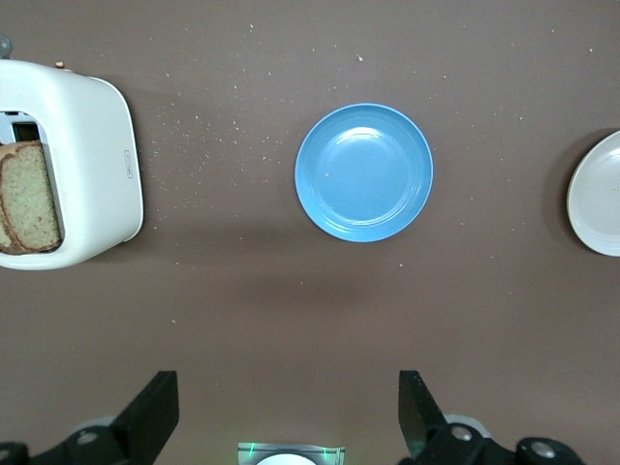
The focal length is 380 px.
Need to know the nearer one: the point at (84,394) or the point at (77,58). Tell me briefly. That's the point at (77,58).
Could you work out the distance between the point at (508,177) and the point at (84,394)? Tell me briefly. I'd say 788 millimetres.
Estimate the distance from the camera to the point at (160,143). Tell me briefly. Its depth is about 544 millimetres.
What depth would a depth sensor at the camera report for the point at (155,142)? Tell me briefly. 544 millimetres, roughly.
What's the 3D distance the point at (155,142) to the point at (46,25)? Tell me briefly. Roughly 202 millimetres in a straight line.
